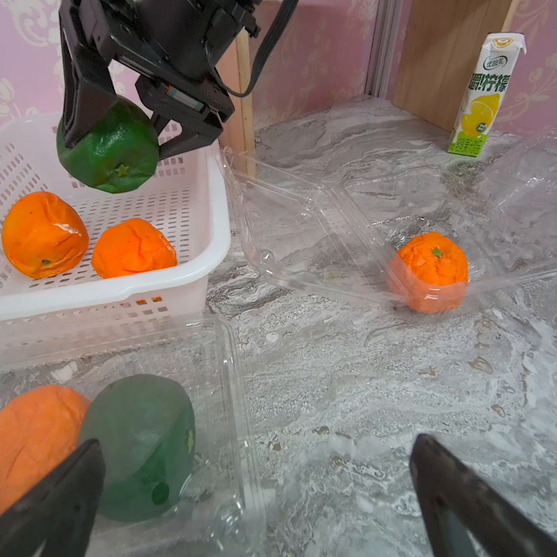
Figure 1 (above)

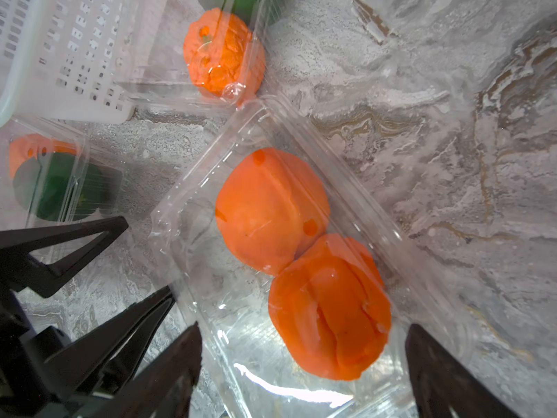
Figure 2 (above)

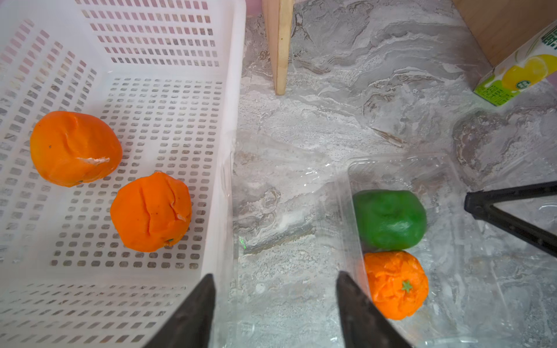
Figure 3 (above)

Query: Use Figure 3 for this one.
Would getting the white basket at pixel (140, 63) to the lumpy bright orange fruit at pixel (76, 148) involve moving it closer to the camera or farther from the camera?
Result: closer
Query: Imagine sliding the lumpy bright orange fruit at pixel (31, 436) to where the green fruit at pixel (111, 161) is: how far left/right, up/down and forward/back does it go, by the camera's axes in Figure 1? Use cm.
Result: right by 0.4 cm, up by 16.7 cm, forward by 8.4 cm
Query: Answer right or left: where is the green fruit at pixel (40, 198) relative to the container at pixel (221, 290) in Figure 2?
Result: left
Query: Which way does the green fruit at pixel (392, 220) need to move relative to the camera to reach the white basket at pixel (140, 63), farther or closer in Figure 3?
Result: farther
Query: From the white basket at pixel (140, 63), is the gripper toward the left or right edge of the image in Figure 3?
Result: right
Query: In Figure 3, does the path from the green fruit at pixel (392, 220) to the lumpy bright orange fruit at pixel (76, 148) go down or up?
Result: up
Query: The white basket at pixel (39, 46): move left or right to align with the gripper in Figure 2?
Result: right
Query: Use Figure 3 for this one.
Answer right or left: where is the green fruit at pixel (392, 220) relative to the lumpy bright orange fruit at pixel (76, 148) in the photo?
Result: right
